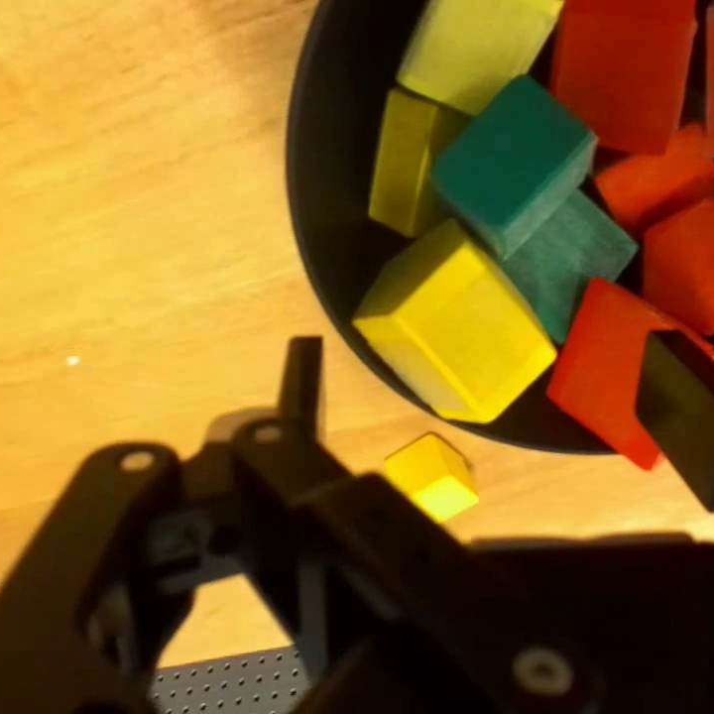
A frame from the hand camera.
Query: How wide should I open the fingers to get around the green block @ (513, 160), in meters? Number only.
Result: 0.038
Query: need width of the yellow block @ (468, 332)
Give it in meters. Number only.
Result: 0.052
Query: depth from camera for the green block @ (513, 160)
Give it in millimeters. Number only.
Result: 185
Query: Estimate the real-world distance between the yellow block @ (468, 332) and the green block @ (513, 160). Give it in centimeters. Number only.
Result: 4.5
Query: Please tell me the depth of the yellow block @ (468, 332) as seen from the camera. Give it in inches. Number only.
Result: 7.5
